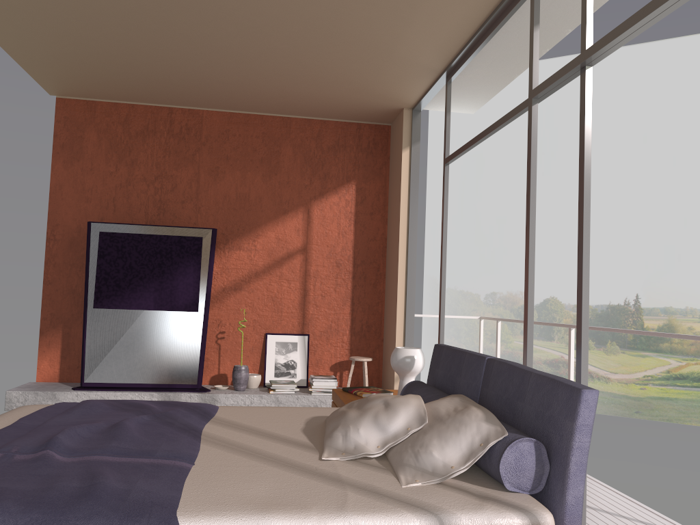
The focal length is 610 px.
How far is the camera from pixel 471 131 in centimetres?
2370

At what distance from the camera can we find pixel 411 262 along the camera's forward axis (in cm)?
602

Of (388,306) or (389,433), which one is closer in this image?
(389,433)

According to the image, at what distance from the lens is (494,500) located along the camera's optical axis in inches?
77.2

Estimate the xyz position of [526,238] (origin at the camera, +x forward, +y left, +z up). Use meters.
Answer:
(3.40, -0.99, 0.13)

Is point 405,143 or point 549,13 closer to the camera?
point 549,13

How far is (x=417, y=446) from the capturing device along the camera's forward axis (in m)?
2.28

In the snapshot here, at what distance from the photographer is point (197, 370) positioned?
5.77 metres

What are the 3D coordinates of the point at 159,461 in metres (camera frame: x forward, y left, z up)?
(2.20, 0.69, -0.72)

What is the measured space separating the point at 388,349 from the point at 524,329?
301 cm

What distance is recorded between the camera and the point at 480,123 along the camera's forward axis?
23.5 m

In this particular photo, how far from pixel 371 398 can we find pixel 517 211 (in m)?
20.9

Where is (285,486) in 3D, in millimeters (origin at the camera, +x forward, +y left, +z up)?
(2027, 216, -749)

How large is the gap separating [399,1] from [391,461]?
2.96 metres

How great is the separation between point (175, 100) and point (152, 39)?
1492 mm

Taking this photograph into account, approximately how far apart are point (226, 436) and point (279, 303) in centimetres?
371

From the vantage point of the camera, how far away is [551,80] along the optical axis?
3202 mm

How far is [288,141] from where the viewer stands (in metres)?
6.51

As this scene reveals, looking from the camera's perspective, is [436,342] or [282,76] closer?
[282,76]

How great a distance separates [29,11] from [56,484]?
3.76m

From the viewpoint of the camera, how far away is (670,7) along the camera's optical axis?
2.34 m

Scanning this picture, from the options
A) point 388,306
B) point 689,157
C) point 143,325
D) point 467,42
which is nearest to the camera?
point 467,42

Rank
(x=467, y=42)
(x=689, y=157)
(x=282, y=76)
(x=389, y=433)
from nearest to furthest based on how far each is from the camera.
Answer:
(x=389, y=433), (x=467, y=42), (x=282, y=76), (x=689, y=157)
